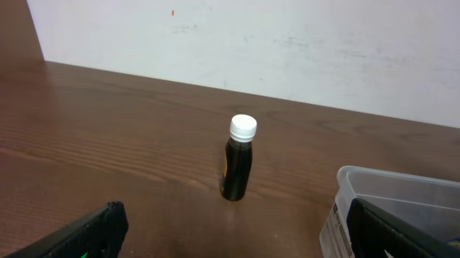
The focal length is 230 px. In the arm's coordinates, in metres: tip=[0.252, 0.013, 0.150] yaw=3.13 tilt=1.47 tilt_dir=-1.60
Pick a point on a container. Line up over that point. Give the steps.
Container: pixel (419, 198)
Going straight down, the gripper lands: below the picture
Gap right in the picture: about 0.217 m
Gap up in the picture: about 0.110 m
Picture right, in the arm's axes = (cos(yaw), sin(yaw)) = (cos(3.13), sin(3.13)) = (-1.000, 0.012)
Picture up, in the arm's axes = (-sin(yaw), cos(yaw)) = (-0.012, -1.000)
Move = gap right * picture right + gap up * picture up = 0.217 * (-1.000, 0.012) + 0.110 * (-0.012, -1.000) = (-0.218, -0.107) m
Goal = tip + move = (0.252, 0.013) + (-0.218, -0.107) = (0.034, -0.094) m
Length of the move = sqrt((-0.218)^2 + (-0.107)^2) = 0.243 m
Lined up before the move (within 0.02 m)? 0.243 >= 0.02, so no
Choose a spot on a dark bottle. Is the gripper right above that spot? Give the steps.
Dark bottle: pixel (243, 125)
Going straight down, the gripper lands: below the picture
Gap right in the picture: about 0.021 m
Gap up in the picture: about 0.160 m
Picture right, in the arm's axes = (cos(yaw), sin(yaw)) = (cos(3.13), sin(3.13)) = (-1.000, 0.012)
Picture up, in the arm's axes = (-sin(yaw), cos(yaw)) = (-0.012, -1.000)
Move = gap right * picture right + gap up * picture up = 0.021 * (-1.000, 0.012) + 0.160 * (-0.012, -1.000) = (-0.023, -0.160) m
Goal = tip + move = (0.252, 0.013) + (-0.023, -0.160) = (0.229, -0.147) m
Length of the move = sqrt((-0.023)^2 + (-0.160)^2) = 0.162 m
Lined up (within 0.02 m)? 0.162 >= 0.02, so no
